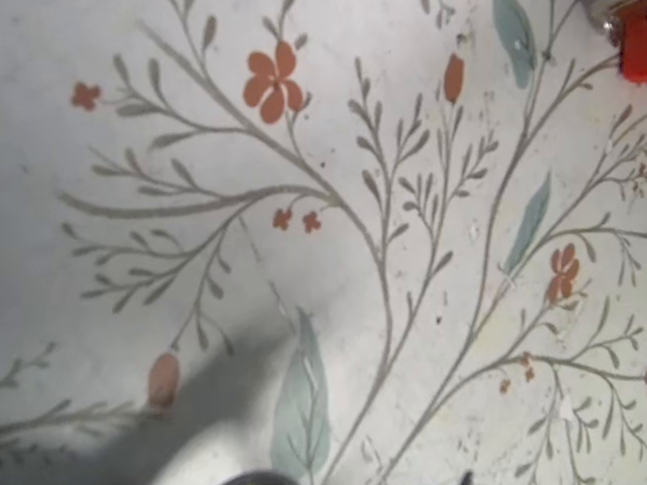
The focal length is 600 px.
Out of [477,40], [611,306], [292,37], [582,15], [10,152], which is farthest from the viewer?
[611,306]

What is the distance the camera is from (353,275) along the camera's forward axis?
12.3cm

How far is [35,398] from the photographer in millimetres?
89

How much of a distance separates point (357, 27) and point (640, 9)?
0.330ft

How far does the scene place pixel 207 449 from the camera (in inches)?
4.28

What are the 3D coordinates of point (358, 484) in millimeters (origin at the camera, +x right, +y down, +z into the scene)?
(7, 48, 134)

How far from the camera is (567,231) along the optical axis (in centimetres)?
17.0

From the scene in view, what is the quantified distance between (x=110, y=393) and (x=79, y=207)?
28mm

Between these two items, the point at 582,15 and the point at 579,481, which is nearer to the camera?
the point at 582,15

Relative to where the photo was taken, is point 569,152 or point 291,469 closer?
point 291,469

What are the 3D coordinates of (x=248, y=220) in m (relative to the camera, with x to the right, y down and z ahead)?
(-0.013, -0.004, 0.106)

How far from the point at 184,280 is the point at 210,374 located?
17mm

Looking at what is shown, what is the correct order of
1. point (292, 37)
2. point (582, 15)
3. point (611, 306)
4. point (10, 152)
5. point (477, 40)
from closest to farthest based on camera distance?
point (10, 152) < point (292, 37) < point (477, 40) < point (582, 15) < point (611, 306)

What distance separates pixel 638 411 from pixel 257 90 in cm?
17.9

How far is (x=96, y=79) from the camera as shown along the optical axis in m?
0.09

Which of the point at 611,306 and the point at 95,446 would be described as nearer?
the point at 95,446

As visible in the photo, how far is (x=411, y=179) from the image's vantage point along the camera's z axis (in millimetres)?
130

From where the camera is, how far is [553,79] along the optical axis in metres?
0.16

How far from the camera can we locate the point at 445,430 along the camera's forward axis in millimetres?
150

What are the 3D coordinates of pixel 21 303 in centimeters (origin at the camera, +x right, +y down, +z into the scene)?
(-4.3, 0.8, 8.5)

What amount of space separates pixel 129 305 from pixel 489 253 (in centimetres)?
9.1

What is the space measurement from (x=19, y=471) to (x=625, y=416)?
18.7 centimetres

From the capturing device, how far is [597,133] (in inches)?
6.79
